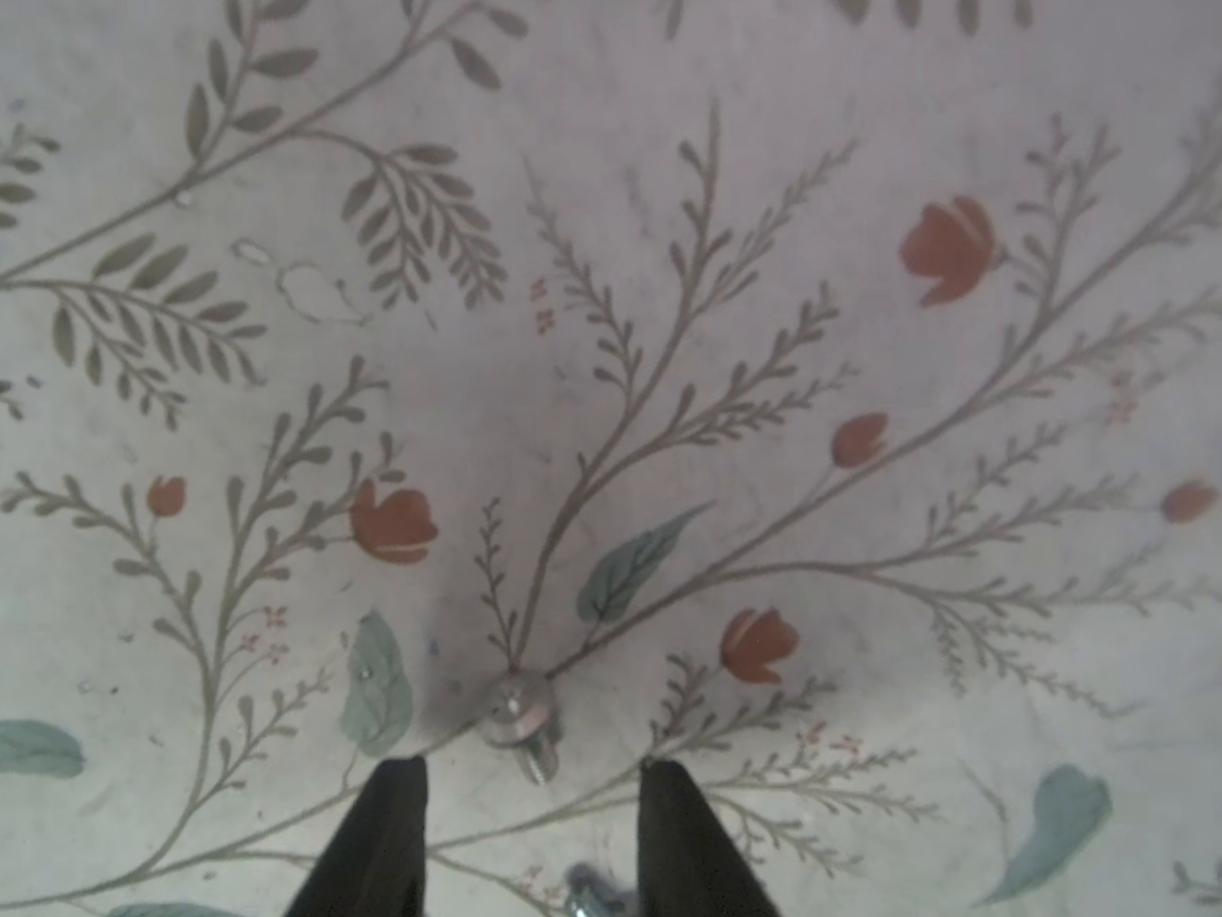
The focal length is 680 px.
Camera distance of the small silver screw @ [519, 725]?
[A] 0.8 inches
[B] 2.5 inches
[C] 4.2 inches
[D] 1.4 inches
[C] 4.2 inches
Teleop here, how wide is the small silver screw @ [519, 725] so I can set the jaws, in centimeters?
1.2 centimeters
